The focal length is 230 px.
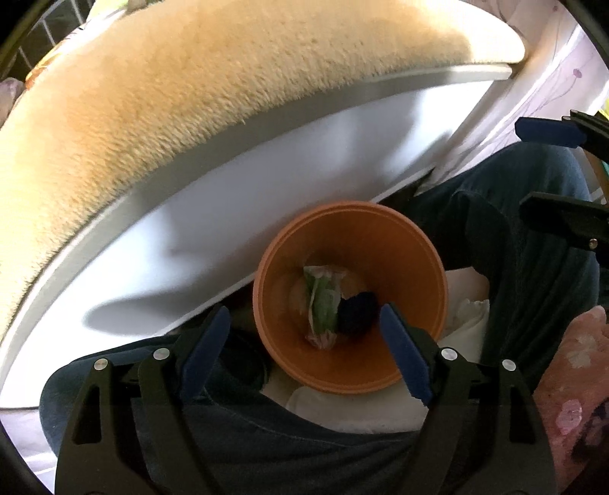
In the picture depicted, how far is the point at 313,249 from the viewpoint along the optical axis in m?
0.41

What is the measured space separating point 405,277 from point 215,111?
1.161ft

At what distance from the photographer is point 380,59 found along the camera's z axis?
9.1 cm

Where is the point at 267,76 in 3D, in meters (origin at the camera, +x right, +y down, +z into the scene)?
(-0.016, -0.069, 0.075)

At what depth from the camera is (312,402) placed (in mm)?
253

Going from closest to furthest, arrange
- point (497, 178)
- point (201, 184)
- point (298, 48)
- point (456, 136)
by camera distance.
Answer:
point (298, 48) < point (201, 184) < point (497, 178) < point (456, 136)

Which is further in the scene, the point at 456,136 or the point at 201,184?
the point at 456,136

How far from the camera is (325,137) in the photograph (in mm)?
182

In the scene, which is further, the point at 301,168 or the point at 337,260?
the point at 337,260

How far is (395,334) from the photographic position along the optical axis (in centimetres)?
9.1

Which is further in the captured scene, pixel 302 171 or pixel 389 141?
pixel 389 141

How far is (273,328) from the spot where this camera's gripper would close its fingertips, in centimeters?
16.2

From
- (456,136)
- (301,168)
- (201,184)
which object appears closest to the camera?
(201,184)

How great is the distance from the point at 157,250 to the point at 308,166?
6.17 inches

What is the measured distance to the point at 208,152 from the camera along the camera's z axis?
0.10m

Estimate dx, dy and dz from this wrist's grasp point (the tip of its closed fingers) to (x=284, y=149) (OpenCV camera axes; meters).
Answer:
(-0.016, -0.109, 0.036)

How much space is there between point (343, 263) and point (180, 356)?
0.40 meters

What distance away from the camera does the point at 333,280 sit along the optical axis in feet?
1.49

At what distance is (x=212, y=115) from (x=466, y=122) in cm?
50.7

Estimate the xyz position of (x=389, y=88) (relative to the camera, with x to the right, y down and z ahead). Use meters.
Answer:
(0.056, -0.108, 0.124)

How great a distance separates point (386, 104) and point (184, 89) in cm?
18.8

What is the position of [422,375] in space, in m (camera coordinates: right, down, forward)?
(0.040, 0.044, 0.065)

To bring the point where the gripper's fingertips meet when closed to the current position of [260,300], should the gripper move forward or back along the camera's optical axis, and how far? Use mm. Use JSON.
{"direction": "forward", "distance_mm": 121}

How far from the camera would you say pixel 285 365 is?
22.9 cm

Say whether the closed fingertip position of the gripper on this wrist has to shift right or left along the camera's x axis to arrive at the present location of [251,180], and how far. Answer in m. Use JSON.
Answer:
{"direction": "left", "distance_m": 0.043}

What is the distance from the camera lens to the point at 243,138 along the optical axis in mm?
104

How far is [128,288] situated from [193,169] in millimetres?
178
